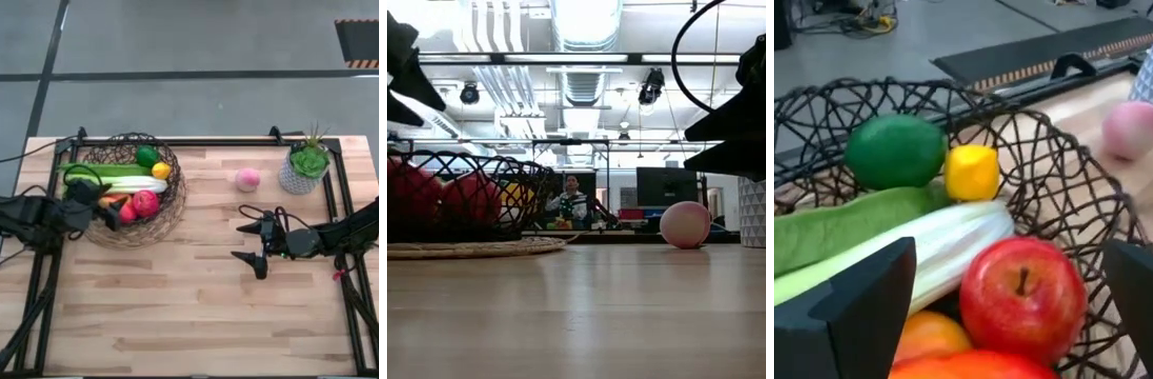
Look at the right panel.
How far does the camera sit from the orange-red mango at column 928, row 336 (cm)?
Estimated at 20.4 cm.
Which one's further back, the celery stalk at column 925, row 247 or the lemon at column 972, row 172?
It's the lemon.
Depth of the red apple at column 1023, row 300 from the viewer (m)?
The camera is 0.198 m from the red apple at column 1023, row 300.
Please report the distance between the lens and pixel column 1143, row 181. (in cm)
Approximately 44.0 cm.
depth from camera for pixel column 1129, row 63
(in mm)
Depth: 669 mm.
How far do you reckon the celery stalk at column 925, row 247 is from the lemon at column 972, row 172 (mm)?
Looks like 76 mm.
